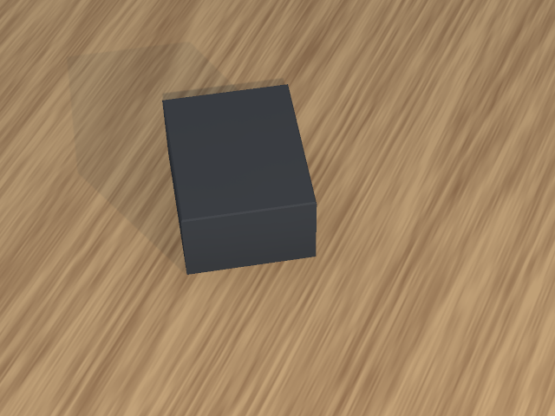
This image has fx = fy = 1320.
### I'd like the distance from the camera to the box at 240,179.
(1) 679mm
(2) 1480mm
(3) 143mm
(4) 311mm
1

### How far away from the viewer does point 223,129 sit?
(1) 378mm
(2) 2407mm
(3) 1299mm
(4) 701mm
4

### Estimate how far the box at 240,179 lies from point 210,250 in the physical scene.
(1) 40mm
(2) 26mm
1

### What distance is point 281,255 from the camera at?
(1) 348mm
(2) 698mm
2

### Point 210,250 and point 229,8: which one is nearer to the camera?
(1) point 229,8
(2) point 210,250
2

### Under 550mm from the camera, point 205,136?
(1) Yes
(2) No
2

